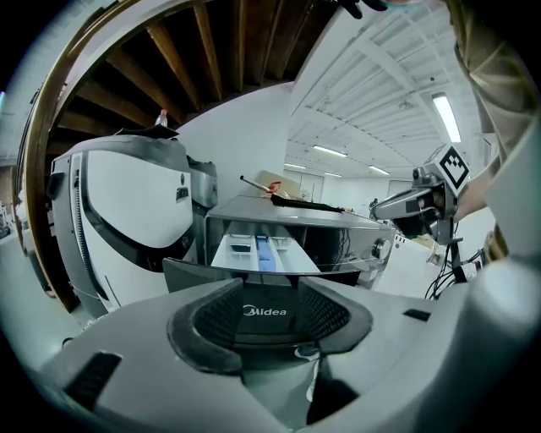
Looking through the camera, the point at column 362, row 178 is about 481.5 centimeters away.
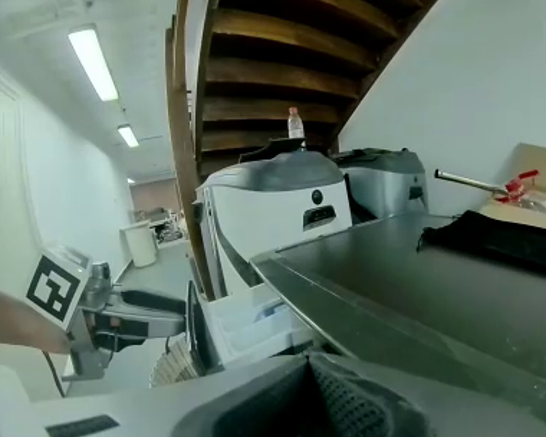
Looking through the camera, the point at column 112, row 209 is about 354.4 centimeters away.
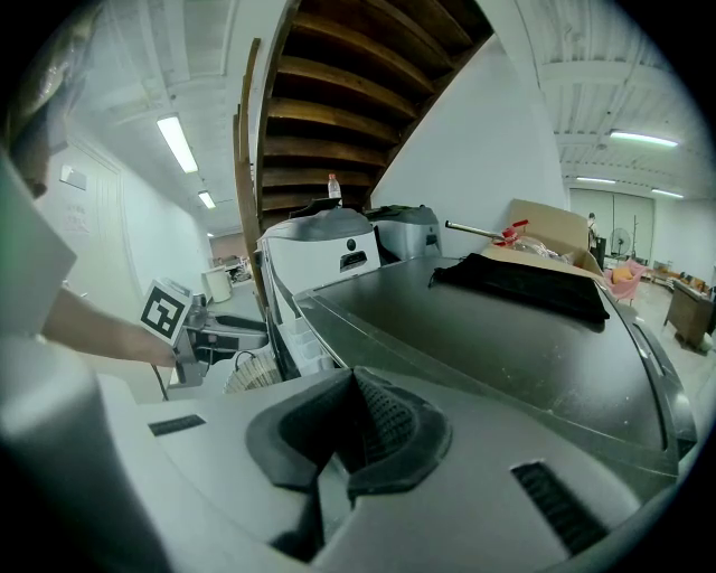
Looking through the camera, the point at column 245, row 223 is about 128.4 centimeters away.
